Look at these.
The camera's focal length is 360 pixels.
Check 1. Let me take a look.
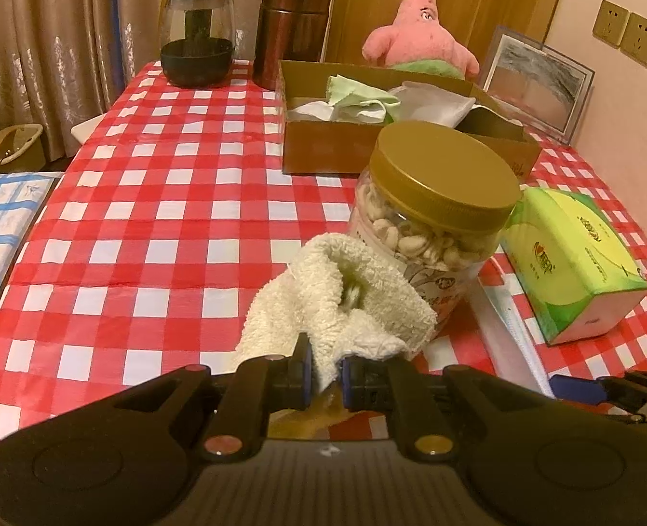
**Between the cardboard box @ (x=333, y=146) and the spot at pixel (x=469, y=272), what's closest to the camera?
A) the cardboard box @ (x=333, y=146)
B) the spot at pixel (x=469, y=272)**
B) the spot at pixel (x=469, y=272)

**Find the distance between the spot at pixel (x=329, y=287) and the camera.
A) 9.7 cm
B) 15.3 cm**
B) 15.3 cm

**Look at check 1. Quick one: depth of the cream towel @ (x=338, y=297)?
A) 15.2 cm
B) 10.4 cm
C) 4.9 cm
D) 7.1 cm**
A) 15.2 cm

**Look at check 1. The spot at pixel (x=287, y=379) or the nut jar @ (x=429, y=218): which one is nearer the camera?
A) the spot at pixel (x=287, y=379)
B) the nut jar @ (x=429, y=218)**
A) the spot at pixel (x=287, y=379)

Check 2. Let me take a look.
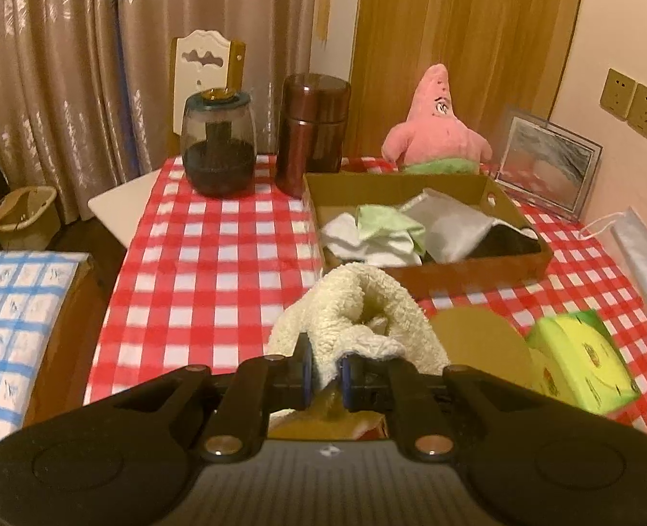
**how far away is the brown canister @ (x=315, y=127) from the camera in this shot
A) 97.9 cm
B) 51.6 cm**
B) 51.6 cm

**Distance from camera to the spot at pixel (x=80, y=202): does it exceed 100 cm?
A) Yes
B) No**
A) Yes

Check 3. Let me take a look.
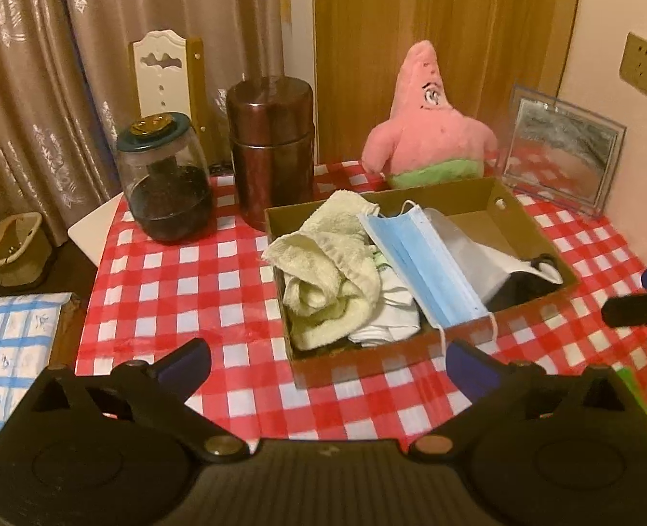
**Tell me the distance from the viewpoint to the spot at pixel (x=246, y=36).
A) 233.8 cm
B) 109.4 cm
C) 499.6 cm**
B) 109.4 cm

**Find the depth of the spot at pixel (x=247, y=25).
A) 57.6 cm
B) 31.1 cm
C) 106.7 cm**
C) 106.7 cm

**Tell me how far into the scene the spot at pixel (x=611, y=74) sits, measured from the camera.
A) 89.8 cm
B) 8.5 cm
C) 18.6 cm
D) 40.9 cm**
D) 40.9 cm

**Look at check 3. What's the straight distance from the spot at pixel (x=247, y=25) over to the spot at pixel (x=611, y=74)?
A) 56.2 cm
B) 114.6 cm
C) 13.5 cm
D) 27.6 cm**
B) 114.6 cm

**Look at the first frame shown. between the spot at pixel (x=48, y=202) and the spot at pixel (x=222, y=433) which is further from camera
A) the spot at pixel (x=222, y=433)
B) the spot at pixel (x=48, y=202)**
B) the spot at pixel (x=48, y=202)

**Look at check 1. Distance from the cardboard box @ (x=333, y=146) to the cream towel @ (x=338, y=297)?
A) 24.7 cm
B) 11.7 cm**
A) 24.7 cm

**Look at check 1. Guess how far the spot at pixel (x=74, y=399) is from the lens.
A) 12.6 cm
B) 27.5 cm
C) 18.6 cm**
C) 18.6 cm

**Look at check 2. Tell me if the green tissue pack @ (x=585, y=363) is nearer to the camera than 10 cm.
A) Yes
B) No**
B) No

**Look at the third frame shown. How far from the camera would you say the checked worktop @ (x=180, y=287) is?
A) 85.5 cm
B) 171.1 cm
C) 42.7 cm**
C) 42.7 cm

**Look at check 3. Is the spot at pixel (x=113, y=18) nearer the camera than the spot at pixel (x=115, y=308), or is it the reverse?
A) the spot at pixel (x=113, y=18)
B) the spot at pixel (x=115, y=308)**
B) the spot at pixel (x=115, y=308)

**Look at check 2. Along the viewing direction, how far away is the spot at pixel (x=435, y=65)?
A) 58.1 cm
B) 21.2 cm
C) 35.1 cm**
A) 58.1 cm

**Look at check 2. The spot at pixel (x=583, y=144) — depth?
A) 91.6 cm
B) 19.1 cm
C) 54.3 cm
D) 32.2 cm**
C) 54.3 cm

